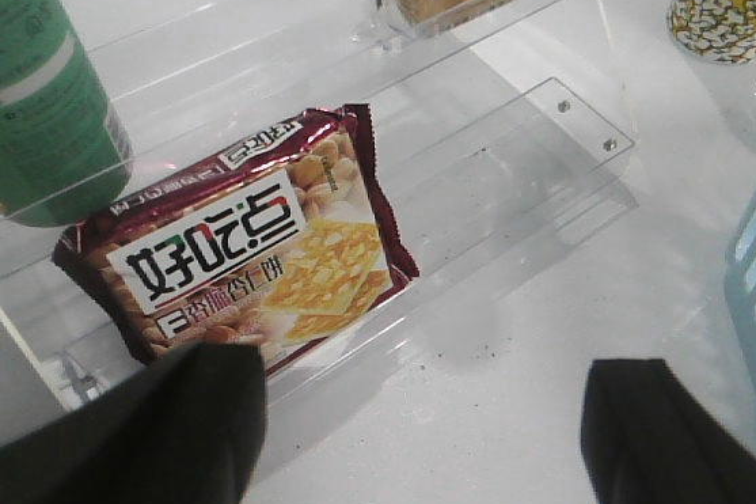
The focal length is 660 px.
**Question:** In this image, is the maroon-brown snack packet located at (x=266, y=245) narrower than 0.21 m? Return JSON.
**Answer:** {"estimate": true}

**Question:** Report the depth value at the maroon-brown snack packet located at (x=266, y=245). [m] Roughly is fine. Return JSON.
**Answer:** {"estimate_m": 0.30}

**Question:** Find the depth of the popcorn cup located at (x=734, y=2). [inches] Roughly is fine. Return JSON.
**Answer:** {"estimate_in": 19}

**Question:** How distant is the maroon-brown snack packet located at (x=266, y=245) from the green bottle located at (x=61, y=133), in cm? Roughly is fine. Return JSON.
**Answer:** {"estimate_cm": 9}

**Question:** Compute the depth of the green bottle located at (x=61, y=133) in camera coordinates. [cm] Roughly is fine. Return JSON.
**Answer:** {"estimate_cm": 26}

